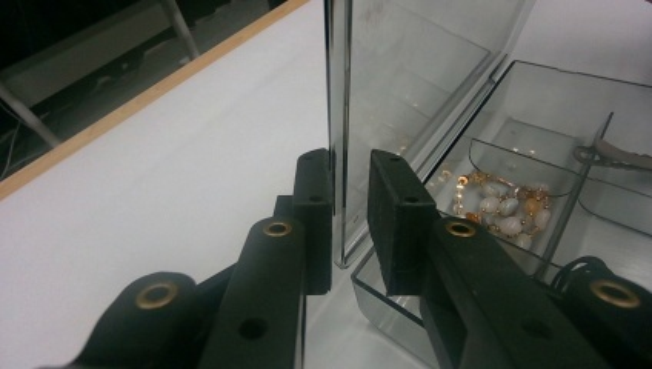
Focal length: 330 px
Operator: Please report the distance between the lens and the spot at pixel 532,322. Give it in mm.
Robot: 50mm
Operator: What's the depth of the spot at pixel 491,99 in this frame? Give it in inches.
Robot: 7.9in
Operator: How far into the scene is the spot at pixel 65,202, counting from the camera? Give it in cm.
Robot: 25.5cm
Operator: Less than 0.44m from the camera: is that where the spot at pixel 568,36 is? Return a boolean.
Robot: true
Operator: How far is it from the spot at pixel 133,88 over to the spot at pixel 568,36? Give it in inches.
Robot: 79.2in
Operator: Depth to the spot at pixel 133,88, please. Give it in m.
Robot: 1.811m
